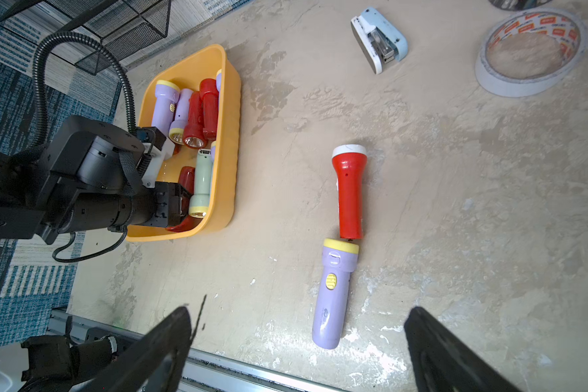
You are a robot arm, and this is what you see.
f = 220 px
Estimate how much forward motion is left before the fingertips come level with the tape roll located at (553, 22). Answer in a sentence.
In the pointing direction, the distance still to close between the jaws and the tape roll located at (553, 22) is 25.1 cm.

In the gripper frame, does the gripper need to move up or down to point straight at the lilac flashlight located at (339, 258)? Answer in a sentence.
For pointing at the lilac flashlight located at (339, 258), the required vertical shift in gripper coordinates is down.

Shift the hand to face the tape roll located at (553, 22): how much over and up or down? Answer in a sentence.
To aim the arm at the tape roll located at (553, 22), jog it 28.9 cm right and 14.0 cm up.

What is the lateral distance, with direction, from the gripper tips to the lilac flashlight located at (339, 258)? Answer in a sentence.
With respect to the gripper tips, the lateral displacement of the lilac flashlight located at (339, 258) is 4.7 cm right.

